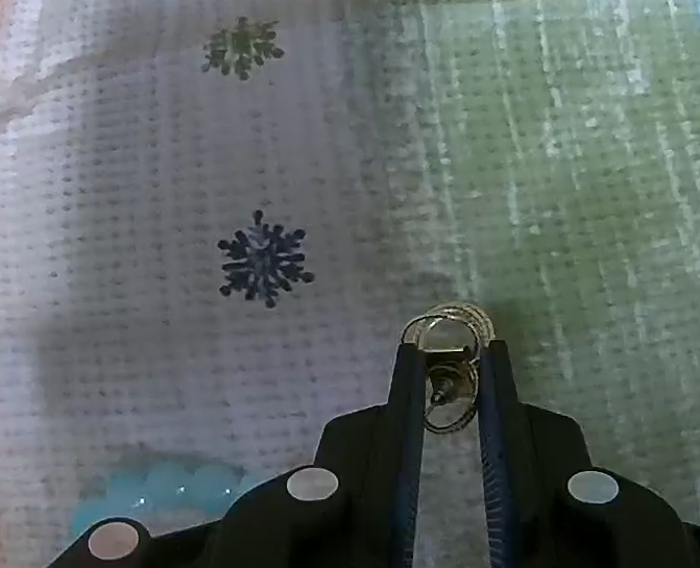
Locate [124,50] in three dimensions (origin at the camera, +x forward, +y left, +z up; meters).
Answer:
(0.172, 0.068, 0.066)

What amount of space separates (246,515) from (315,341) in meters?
0.08

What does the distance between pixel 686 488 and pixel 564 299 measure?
0.06 m

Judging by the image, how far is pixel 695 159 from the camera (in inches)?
6.12

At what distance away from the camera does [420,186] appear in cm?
16.0

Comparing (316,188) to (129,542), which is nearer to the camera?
(129,542)

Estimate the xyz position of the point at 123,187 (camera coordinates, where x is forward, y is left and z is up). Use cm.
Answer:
(16.5, 6.2, 2.5)

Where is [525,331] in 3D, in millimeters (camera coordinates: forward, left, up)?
(153, -42, -12)

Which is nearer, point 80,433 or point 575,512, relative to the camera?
point 575,512

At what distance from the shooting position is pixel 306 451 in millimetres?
152

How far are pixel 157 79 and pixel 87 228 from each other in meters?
0.05

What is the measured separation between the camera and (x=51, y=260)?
0.535ft

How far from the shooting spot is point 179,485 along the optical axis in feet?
0.50

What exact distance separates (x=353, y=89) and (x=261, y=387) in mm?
80

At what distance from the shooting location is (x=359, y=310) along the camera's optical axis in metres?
0.16

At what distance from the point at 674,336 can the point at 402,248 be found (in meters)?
0.07

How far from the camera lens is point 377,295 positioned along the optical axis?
15.7cm

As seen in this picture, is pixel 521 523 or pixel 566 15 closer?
pixel 521 523

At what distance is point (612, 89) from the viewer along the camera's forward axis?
160 mm

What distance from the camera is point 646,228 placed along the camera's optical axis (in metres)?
0.15

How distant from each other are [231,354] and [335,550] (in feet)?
0.28
